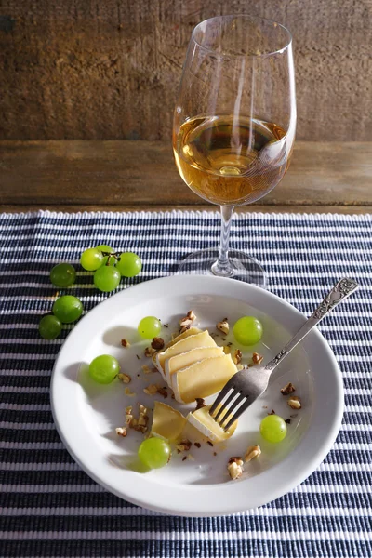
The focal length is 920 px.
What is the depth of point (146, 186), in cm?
88.0
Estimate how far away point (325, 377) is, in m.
0.625
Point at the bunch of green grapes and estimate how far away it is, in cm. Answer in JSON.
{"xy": [101, 278], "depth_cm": 72.5}
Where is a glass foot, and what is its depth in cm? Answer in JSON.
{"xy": [234, 271], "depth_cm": 76.1}
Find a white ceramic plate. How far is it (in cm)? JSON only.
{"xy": [207, 471], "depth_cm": 58.8}
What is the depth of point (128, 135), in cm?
101.2
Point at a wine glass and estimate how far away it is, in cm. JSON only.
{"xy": [234, 126], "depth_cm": 66.2}
